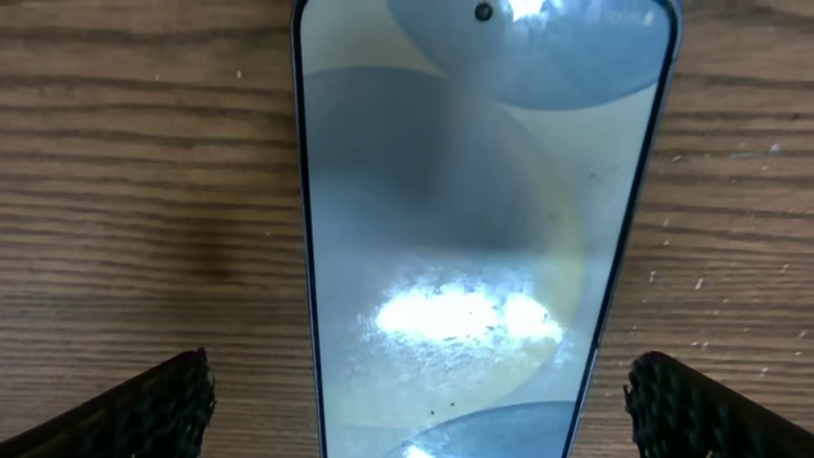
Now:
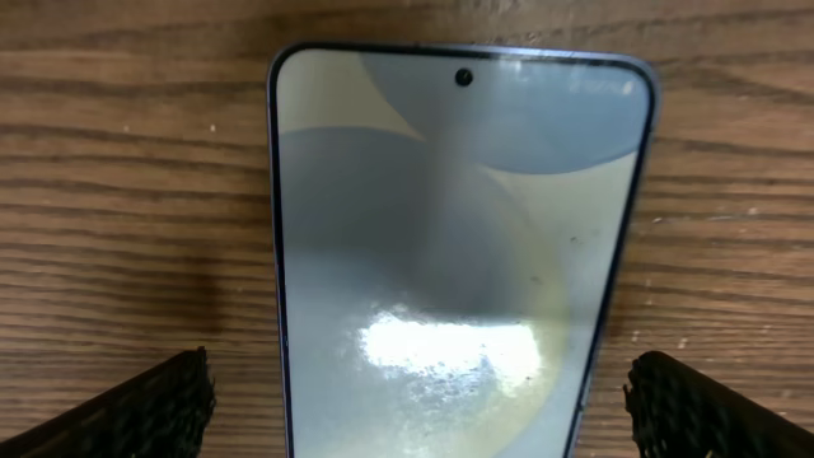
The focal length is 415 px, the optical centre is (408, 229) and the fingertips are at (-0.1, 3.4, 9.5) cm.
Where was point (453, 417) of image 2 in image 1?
[473, 354]
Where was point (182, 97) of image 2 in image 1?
[209, 44]
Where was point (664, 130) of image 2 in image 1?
[685, 65]
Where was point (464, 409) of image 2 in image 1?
[484, 346]
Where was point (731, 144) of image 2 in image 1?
[755, 77]
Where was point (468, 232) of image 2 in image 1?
[487, 171]
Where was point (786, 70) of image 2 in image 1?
out of view
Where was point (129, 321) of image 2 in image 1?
[165, 266]
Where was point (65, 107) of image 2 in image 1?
[99, 57]
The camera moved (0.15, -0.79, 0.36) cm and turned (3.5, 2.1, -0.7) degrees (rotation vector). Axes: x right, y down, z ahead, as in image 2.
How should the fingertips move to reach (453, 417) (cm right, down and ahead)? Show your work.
Match in image 1: (473, 354)
Lens distortion: small
With the camera's turn undone = (473, 354) rotated by (-3.5, -2.1, 0.7) degrees = (457, 382)
Disparity in y = 382 - 417 = -35 px
Pixels from centre = 382 - 229 = 153 px
Depth = (focal length * move down - pixels from centre * move ahead) / disparity = (415 * (-0.79) - 153 * 0.36) / (-35) = (-327.85 - 55.08) / (-35) = -382.93 / (-35) = 10.9 cm
Right of the camera = (x - centre x) * depth / focal length = (453 - 408) * 10.9 / 415 = 1.2 cm
Down from the camera = (y - centre y) * depth / focal length = (417 - 229) * 10.9 / 415 = 4.9 cm
From the fingertips = (right, down, depth) - fingertips = (1.2, 4.9, 10.9) - (-0.1, 3.4, 9.5) = (1.3, 1.5, 1.4) cm
Is that point where the fingertips would close? no
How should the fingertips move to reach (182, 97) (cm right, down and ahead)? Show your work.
Match in image 1: (209, 44)
Lens distortion: small
With the camera's turn undone = (209, 44) rotated by (-3.5, -2.1, 0.7) degrees = (197, 68)
Disparity in y = 68 - 97 = -29 px
Pixels from centre = 68 - 229 = -161 px
Depth = (focal length * move down - pixels from centre * move ahead) / disparity = (415 * (-0.79) - (-161) * 0.36) / (-29) = (-327.85 - (-57.96)) / (-29) = -269.89 / (-29) = 9.3 cm
Right of the camera = (x - centre x) * depth / focal length = (182 - 408) * 9.3 / 415 = -5.1 cm
Down from the camera = (y - centre y) * depth / focal length = (97 - 229) * 9.3 / 415 = -3.0 cm
From the fingertips = (right, down, depth) - fingertips = (-5.1, -3.0, 9.3) - (-0.1, 3.4, 9.5) = (-5.0, -6.4, -0.2) cm
Is that point where the fingertips would close? no
